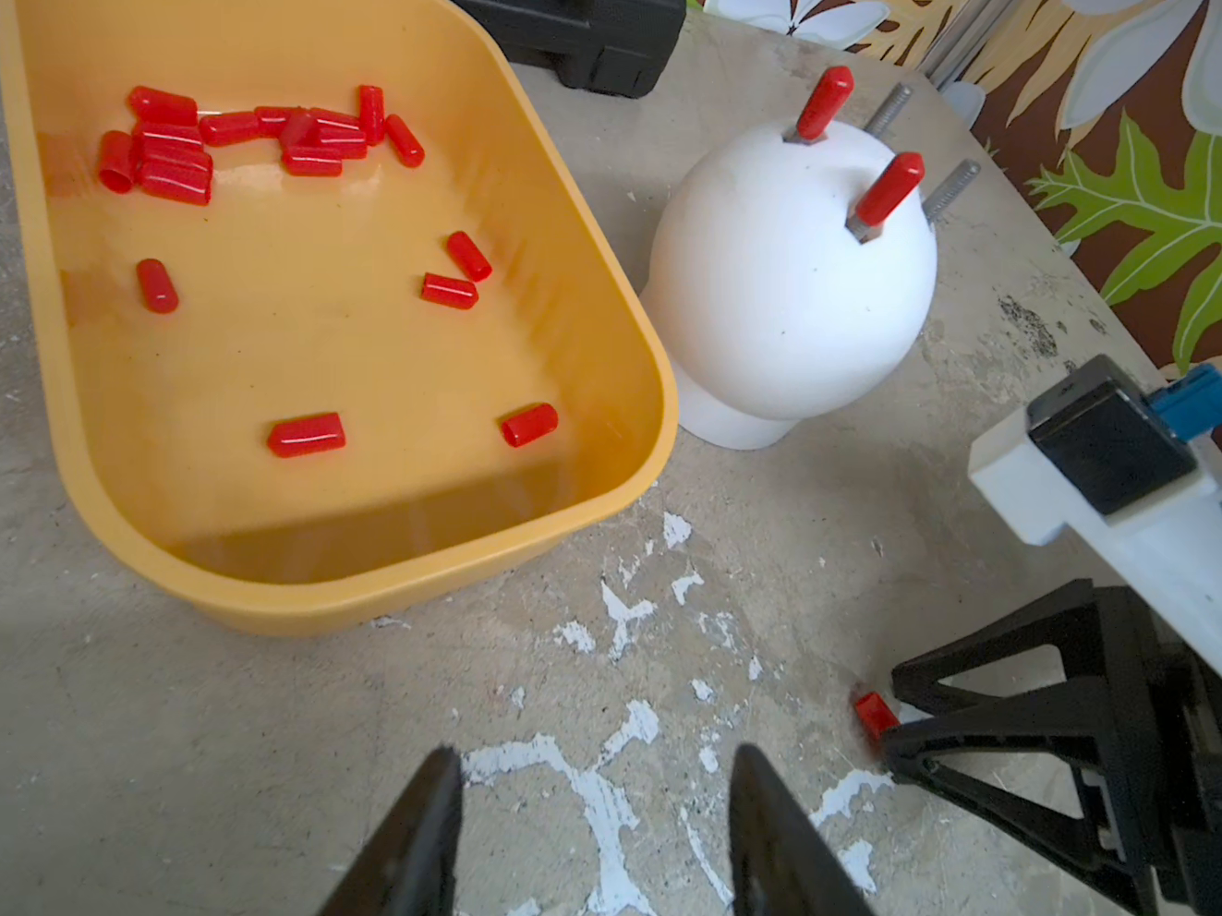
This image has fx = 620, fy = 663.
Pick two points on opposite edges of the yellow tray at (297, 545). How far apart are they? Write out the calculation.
Real size ≈ 16.2 cm
Opposite edges: (31, 305), (591, 218)
Apparent size = √((591 − 31)² + (305 − 218)²) = 567 px
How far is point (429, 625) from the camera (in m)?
0.20
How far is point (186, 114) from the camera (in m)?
0.25
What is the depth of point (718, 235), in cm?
22.7
